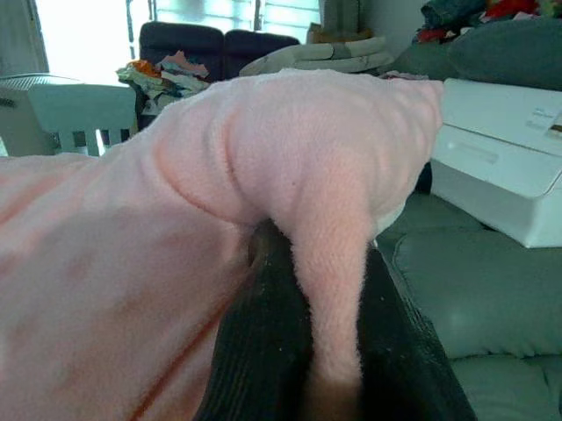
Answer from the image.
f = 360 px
Along the viewing direction, how far away is the spot at [339, 385], in cm?
Answer:
5.8
Distance of the fabric at [328, 254] from the lens, in cm?
Answer:
6.2
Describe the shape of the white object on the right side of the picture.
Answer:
Boxy, with rounded edges
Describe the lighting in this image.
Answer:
Bright window behind, dimmer foreground
Quick check: how far is the spot at [465, 154] from the spot at [539, 235], in cm?
Answer:
21.5
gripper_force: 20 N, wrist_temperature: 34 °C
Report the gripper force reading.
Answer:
The gripper force reading is 20 N.
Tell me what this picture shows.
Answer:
A fuzzy pink cloth is draped over dark gripper fingers in a living room with sofas, piles of clothes and a white boxy object.
